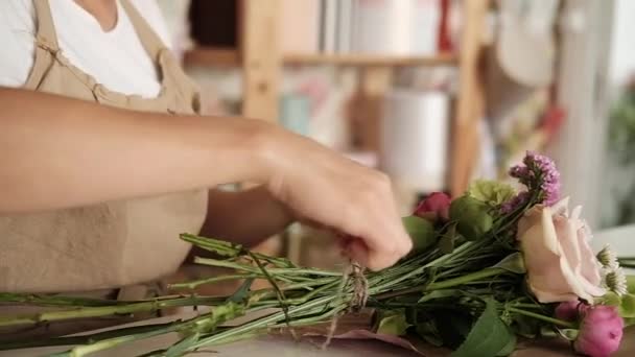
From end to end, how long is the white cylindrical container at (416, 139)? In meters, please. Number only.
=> 0.20
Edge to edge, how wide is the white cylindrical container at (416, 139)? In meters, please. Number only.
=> 0.13
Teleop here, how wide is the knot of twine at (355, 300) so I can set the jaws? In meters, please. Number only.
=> 0.02
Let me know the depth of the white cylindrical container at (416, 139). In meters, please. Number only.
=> 2.71
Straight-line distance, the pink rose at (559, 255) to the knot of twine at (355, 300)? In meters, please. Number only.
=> 0.16
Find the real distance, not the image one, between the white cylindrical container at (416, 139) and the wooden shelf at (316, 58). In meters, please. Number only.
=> 0.28
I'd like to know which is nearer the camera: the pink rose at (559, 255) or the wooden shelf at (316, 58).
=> pink rose
